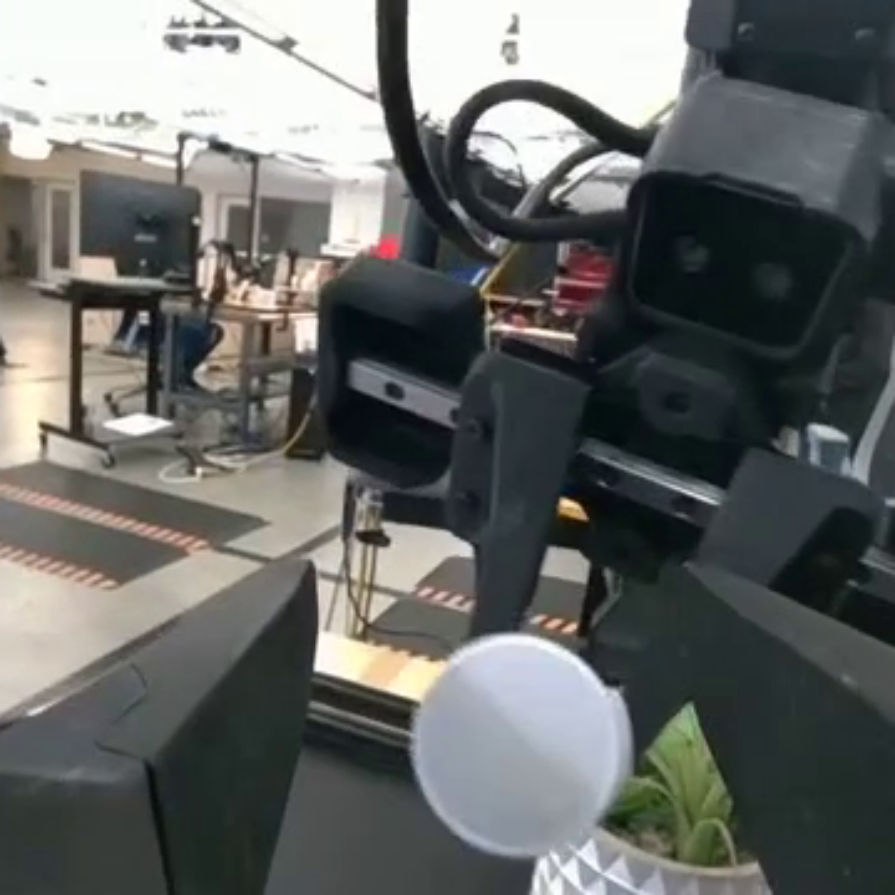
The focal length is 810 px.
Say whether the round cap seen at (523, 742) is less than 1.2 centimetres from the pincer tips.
nope
